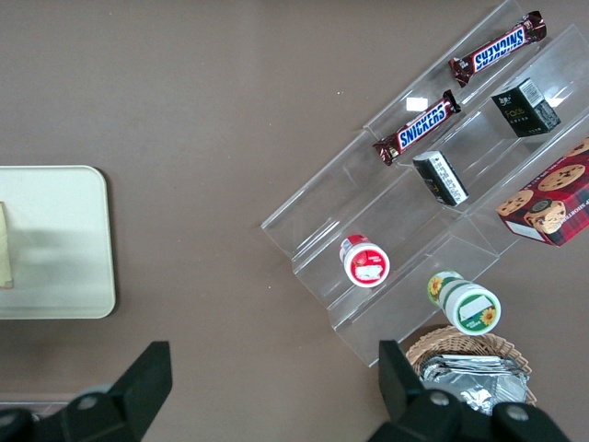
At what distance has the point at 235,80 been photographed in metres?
0.581

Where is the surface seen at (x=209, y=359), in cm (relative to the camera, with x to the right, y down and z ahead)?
(-16.1, 25.1, 65.1)

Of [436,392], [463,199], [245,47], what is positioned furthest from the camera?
[245,47]

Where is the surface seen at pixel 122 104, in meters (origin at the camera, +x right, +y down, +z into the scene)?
(-0.284, -0.182, 0.588)

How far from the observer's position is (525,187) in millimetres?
439

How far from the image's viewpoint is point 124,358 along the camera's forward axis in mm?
655

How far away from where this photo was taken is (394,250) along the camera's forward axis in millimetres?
613

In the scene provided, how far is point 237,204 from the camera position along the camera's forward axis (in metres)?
0.611

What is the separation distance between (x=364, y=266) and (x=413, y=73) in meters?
0.347

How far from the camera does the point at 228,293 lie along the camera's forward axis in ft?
2.079

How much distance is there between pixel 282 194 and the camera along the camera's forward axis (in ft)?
1.991

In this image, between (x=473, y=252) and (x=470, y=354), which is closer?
(x=473, y=252)

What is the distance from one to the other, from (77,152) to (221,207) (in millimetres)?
248

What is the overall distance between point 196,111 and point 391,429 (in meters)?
0.580

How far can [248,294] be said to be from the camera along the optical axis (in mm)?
633

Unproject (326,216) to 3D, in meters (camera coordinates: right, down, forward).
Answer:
(0.043, -0.002, 0.608)

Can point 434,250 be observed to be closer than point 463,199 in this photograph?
No

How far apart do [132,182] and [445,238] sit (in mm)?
500

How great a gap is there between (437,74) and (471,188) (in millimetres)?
188

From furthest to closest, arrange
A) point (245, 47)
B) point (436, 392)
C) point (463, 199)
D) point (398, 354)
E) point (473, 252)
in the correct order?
point (245, 47), point (473, 252), point (463, 199), point (398, 354), point (436, 392)

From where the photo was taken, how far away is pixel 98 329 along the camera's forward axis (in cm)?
64.7

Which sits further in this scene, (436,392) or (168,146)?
(168,146)

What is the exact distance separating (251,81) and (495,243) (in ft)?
1.431
